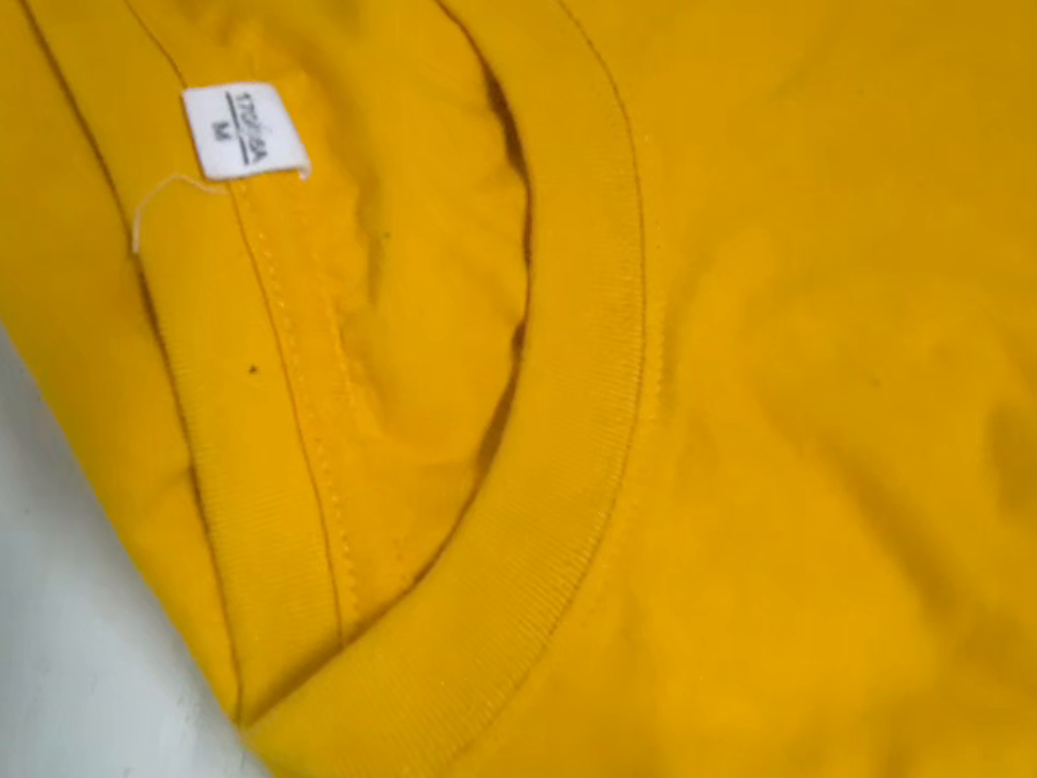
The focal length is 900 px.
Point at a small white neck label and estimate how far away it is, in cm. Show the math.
Location: (241, 128)
Edge pixels: (193, 132), (296, 130)
Span in pixels = √((296 - 193)² + (132 - 130)²) = 103 px
Actual span ≈ 1.7 cm
Distance = focal length × actual span / span in pixels = 900 × 1.7 / 103 = 14.9 cm
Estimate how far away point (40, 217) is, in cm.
13.9
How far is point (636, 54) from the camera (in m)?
0.17
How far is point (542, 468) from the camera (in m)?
0.14
